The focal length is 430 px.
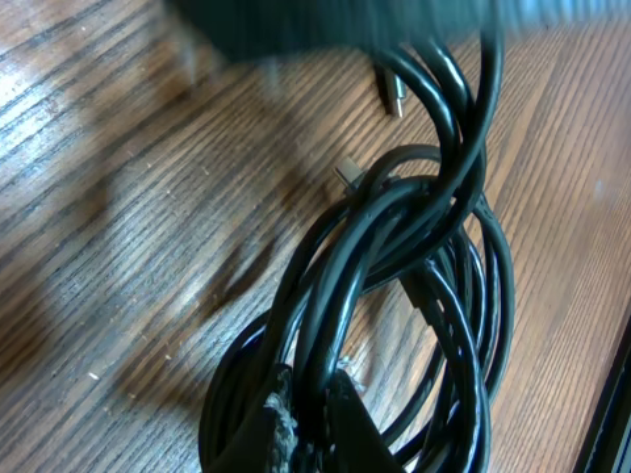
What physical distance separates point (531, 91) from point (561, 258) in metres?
0.101

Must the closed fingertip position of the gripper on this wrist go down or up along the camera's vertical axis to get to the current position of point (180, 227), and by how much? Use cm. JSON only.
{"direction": "up", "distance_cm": 3.6}

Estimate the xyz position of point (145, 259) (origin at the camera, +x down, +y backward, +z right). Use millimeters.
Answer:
(6, -120, -48)

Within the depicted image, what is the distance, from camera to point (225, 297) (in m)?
0.135

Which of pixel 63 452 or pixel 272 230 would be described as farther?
pixel 272 230

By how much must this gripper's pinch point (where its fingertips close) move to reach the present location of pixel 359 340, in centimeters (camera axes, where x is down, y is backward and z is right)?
(0.7, -7.2, 1.8)

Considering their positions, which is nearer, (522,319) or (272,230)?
(272,230)

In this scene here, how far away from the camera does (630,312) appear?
31.9 centimetres

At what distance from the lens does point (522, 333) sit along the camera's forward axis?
23.4 cm

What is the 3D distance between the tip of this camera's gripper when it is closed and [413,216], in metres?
0.048

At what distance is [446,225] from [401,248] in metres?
0.013

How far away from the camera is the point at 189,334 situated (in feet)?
0.421

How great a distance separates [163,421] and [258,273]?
5.2cm

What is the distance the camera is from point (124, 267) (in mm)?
117

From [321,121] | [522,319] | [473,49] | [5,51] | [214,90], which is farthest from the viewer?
[522,319]

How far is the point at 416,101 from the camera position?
0.181 m

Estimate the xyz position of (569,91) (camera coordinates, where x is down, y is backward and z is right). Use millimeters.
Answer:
(-89, -257, 155)

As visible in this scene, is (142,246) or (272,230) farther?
(272,230)

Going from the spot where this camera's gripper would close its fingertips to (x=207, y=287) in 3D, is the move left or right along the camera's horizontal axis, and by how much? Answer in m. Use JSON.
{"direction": "left", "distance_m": 0.033}

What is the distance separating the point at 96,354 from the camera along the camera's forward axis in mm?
114

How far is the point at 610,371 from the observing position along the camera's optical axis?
30.4 centimetres

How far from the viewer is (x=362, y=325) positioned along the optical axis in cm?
16.7

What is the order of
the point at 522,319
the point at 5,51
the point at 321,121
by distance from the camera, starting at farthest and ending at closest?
the point at 522,319, the point at 321,121, the point at 5,51

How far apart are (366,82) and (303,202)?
0.056 metres

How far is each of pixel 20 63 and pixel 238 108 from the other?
57 millimetres

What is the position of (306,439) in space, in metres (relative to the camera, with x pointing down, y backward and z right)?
(0.041, -0.085, -0.002)

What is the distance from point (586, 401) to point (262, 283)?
26.3cm
